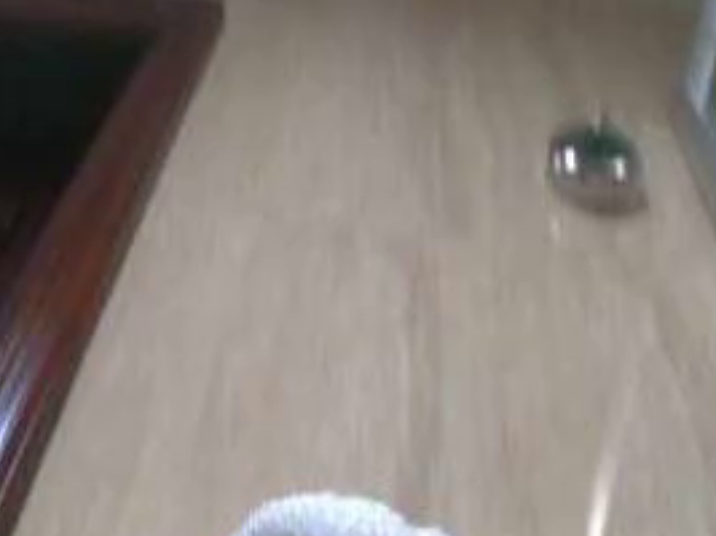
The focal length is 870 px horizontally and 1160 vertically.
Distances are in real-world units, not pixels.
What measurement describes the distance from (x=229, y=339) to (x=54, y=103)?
1.566 feet

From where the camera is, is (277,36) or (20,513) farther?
(277,36)

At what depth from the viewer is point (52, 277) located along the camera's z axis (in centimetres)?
65.2

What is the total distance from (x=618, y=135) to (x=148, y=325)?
17.99 inches

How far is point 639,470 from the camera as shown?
547 mm

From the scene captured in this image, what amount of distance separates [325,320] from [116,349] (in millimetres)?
148

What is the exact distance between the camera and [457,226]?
74.6cm

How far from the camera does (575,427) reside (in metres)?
0.572

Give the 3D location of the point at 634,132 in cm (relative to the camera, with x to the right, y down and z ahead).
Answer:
(27.9, -10.1, 88.7)

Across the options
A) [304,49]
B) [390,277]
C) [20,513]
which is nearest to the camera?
[20,513]

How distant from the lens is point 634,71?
996mm

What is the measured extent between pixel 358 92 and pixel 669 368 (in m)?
0.417

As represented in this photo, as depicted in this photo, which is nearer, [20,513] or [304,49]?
[20,513]

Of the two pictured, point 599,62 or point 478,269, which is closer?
point 478,269

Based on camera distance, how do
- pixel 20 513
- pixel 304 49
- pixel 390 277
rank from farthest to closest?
pixel 304 49, pixel 390 277, pixel 20 513

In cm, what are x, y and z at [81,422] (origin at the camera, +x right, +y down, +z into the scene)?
(-17.4, 7.4, 55.1)

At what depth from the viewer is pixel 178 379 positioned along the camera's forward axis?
0.584 m

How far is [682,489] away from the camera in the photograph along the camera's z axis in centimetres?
53.5

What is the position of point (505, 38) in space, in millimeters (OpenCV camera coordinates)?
(173, -198, 1042)

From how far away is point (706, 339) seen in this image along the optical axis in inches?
25.73

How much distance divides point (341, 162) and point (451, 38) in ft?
0.929

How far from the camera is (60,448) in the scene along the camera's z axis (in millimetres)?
532

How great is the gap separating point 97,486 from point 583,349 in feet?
1.132
